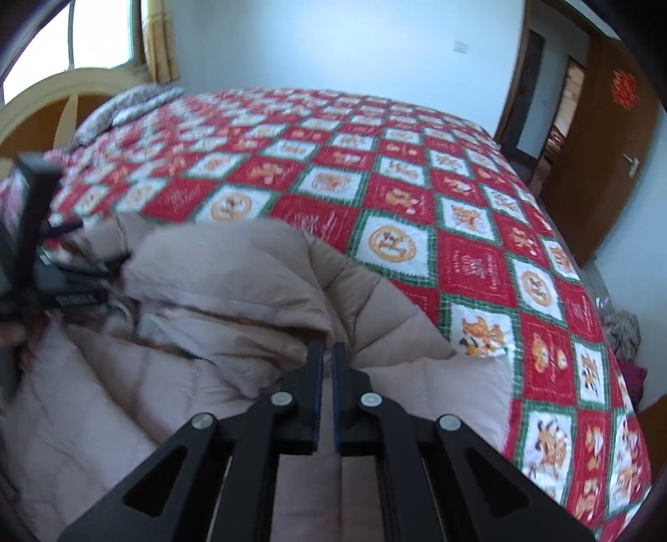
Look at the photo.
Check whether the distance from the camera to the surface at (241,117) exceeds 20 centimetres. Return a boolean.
True
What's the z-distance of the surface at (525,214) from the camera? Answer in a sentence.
The picture puts the surface at (525,214) at a depth of 33.9 centimetres.
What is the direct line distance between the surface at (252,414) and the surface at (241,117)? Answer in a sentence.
A string stretched from the surface at (252,414) to the surface at (241,117) would measure 72.2 centimetres.
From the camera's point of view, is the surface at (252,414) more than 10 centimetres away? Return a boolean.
False
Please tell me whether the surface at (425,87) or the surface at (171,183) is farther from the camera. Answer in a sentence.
Between the surface at (171,183) and the surface at (425,87), the one that lies farther from the camera is the surface at (425,87).
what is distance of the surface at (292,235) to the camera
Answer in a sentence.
Seen from the camera, the surface at (292,235) lies at a depth of 17.7 centimetres.
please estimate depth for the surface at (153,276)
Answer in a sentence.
The estimated depth of the surface at (153,276) from the camera is 16.0 centimetres.
